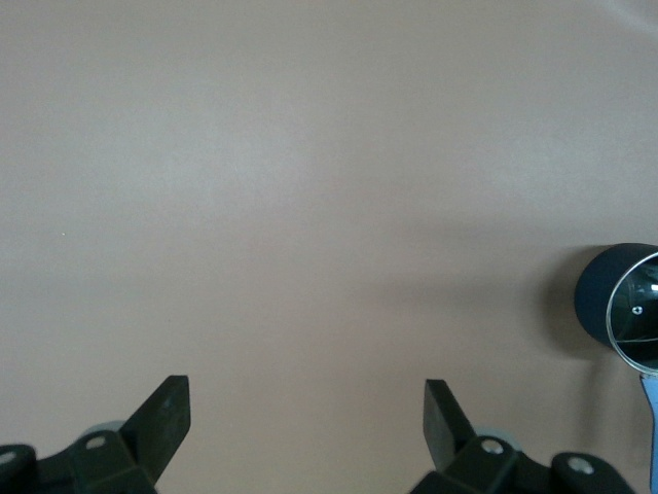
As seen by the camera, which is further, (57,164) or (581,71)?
(57,164)

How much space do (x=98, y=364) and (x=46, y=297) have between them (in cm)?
13.3

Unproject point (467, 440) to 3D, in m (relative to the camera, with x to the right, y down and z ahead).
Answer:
(0.039, 0.055, 0.114)

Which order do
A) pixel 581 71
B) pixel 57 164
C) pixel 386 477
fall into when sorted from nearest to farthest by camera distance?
pixel 581 71 < pixel 57 164 < pixel 386 477

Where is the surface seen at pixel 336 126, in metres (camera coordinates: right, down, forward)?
(0.006, -0.180, 0.574)

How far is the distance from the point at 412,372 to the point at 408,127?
369mm

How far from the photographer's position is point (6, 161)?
0.597 m

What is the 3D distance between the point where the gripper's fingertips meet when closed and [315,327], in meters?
0.455

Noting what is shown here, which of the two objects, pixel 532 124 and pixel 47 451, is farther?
pixel 47 451

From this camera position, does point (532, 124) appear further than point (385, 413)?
No

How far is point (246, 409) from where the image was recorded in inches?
25.12

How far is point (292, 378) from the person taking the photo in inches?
24.73

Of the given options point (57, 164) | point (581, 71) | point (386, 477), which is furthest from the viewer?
point (386, 477)

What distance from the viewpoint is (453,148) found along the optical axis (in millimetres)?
572

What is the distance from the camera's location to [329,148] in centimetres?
57.9

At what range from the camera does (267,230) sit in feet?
1.962

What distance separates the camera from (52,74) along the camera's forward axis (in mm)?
578

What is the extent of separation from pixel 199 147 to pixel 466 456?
57.2 cm

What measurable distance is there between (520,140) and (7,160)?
0.761 meters

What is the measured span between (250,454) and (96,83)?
618 millimetres

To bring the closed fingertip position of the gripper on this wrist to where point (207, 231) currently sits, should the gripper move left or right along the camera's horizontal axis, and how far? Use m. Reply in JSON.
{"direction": "left", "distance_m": 0.179}

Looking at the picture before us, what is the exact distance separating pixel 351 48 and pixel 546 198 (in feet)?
1.159

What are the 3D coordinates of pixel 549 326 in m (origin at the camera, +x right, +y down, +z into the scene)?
(0.330, 0.115, 0.602)

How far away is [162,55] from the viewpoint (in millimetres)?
569

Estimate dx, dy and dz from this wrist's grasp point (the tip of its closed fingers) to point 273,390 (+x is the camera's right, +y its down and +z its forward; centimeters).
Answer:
(-8.2, 15.9, 46.8)

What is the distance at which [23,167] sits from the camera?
598 millimetres

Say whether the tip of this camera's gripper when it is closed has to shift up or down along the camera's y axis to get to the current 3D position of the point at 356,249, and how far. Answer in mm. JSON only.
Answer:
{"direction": "up", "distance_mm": 65}
